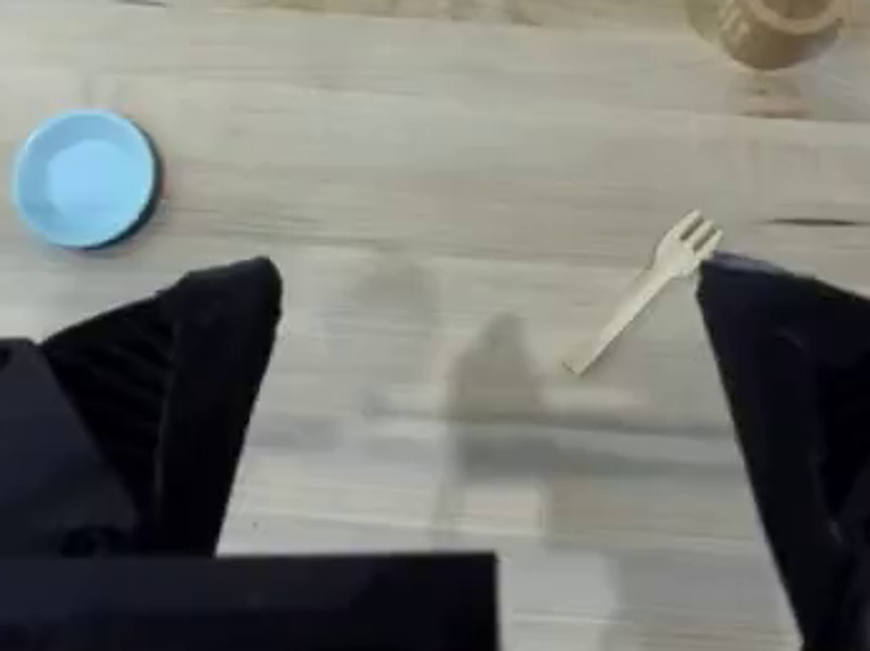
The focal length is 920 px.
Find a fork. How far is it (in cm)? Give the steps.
Position in the image: (677, 263)
Endpoints: (566, 367), (710, 222)
Size in pixels = sqrt((710 - 566)^2 + (367 - 222)^2) = 204 px
Actual size: about 11.3 cm
Distance = focal length * actual size / size in pixels = 920 * 11.3 / 204 = 51.0 cm
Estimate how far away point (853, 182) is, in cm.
51.3
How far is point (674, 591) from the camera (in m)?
0.480
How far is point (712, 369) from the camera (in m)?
0.497
